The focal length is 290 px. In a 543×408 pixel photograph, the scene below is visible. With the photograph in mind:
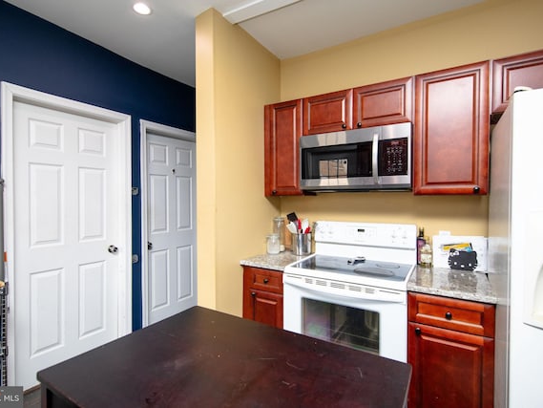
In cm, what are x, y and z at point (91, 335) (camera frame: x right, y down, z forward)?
(-147, 108, 236)

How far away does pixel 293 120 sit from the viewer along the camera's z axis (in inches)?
91.4

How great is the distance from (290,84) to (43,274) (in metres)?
2.51

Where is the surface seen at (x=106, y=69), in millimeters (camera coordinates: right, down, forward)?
(-1352, -1101, 2367)

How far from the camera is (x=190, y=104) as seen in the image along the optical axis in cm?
315

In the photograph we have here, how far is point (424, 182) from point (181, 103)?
2408 millimetres

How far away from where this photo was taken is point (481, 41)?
6.55ft

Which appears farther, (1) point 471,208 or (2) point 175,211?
(2) point 175,211

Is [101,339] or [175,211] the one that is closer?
[101,339]

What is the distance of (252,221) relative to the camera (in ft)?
7.70

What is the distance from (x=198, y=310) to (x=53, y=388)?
580 millimetres

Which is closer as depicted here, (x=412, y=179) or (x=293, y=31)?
(x=412, y=179)

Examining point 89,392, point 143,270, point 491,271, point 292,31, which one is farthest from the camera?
point 143,270

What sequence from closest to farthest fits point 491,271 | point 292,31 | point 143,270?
point 491,271 < point 292,31 < point 143,270

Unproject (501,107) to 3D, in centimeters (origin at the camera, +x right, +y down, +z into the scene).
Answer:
(126, -53, 166)

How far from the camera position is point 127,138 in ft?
8.20

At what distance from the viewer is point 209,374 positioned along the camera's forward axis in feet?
2.50

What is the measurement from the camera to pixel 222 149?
2014mm

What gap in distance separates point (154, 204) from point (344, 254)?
1825 mm

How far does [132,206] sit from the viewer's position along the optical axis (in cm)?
258

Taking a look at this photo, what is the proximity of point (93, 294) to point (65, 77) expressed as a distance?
1.69 m

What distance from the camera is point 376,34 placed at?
2316 millimetres

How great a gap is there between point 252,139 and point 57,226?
1.61 meters
